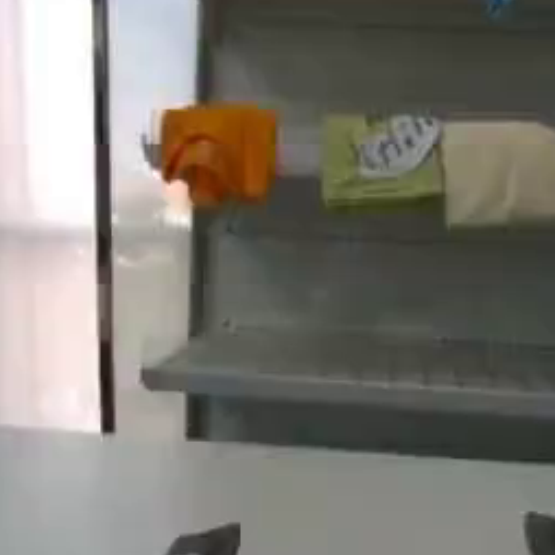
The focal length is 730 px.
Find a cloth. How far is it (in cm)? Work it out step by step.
Pixel: (505, 158)
Edge pixels: (505, 123), (505, 221)
Size in the image = 221 - 123 = 98 px
Actual size ≈ 14.9 cm
Distance from the camera = focal length × actual size / size in the image = 730 × 14.9 / 98 = 111.0 cm
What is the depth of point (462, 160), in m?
1.111
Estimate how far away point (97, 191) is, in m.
1.050
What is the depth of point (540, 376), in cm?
129.2
